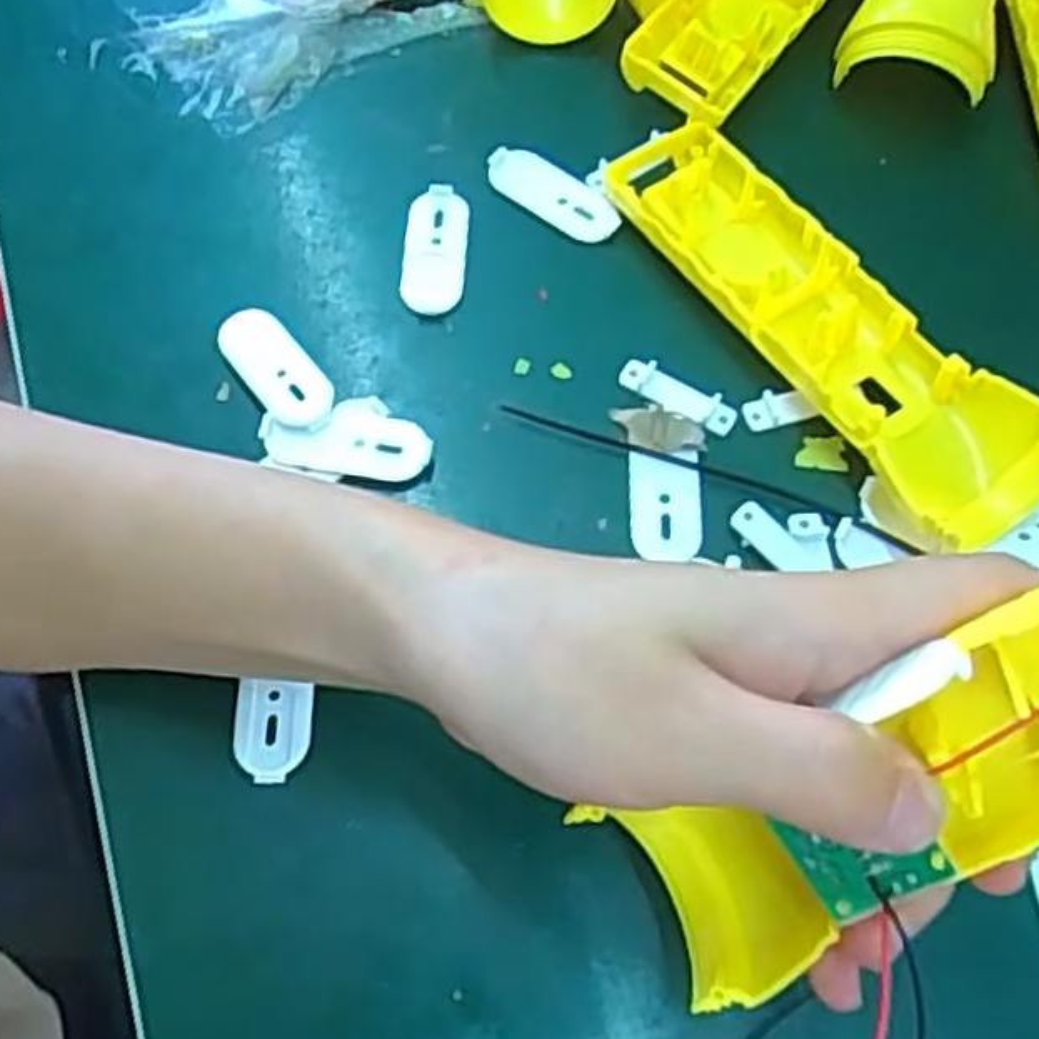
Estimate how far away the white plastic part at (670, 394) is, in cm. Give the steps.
Edge pixels: (622, 368), (734, 425)
Physical span: about 3.9 cm
Span in the image = sqrt((734 - 622)^2 + (425 - 368)^2) = 126 px
Focal length: about 1130 px
Distance from the camera = focal length * physical span / span in the image = 1130 * 3.9 / 126 = 35.0 cm
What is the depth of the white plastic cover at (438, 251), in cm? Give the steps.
Edge pixels: (442, 184), (428, 318)
Physical span: about 4.5 cm
Span in the image = sqrt((442 - 428)^2 + (318 - 184)^2) = 135 px
Distance from the camera = focal length * physical span / span in the image = 1130 * 4.5 / 135 = 37.7 cm
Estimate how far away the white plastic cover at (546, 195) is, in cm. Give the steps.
Edge pixels: (487, 159), (617, 232)
Physical span: about 5.1 cm
Span in the image = sqrt((617 - 487)^2 + (232 - 159)^2) = 149 px
Distance from the camera = focal length * physical span / span in the image = 1130 * 5.1 / 149 = 38.7 cm
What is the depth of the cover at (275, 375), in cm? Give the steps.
Edge pixels: (232, 315), (319, 424)
Physical span: about 4.3 cm
Span in the image = sqrt((319 - 232)^2 + (424 - 315)^2) = 139 px
Distance from the camera = focal length * physical span / span in the image = 1130 * 4.3 / 139 = 35.0 cm
